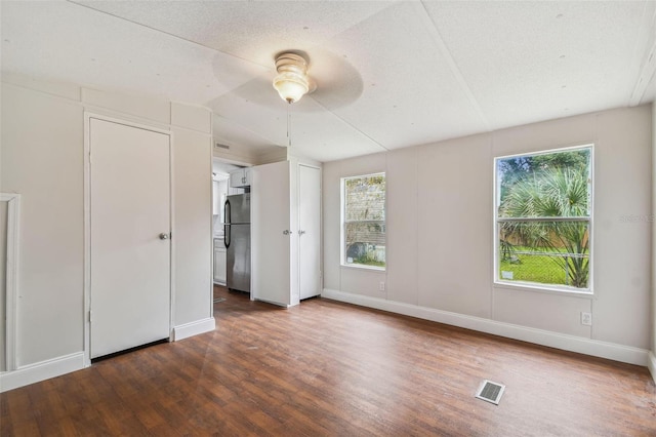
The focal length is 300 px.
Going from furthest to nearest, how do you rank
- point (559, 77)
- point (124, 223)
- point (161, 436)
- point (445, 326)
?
point (445, 326)
point (124, 223)
point (559, 77)
point (161, 436)

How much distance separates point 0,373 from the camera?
2209mm

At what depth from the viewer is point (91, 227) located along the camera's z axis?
2.65 meters

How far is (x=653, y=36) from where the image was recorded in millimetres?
1740

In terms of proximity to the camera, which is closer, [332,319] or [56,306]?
[56,306]

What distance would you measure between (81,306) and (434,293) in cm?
371

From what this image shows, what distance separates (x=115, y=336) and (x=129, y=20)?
264cm

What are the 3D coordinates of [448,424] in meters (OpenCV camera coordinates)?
(0.74, 1.27, 1.84)

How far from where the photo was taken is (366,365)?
2607 millimetres

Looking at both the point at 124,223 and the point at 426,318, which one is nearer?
the point at 124,223

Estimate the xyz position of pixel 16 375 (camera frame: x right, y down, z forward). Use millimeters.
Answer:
(-2370, 1199, 2268)

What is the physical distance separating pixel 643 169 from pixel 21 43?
491cm

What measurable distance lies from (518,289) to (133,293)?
393 cm

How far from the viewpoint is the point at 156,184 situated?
304cm

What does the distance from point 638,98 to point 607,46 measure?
0.98 meters

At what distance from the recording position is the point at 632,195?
2.61 m

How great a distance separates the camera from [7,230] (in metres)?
2.25

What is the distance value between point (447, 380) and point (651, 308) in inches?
74.4

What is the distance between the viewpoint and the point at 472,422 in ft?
6.08

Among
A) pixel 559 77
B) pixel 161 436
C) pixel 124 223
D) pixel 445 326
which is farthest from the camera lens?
pixel 445 326

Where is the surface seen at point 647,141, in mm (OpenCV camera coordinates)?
(2749, -666, 2562)

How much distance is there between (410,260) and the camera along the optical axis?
4035 millimetres

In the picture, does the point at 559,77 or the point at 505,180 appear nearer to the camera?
the point at 559,77
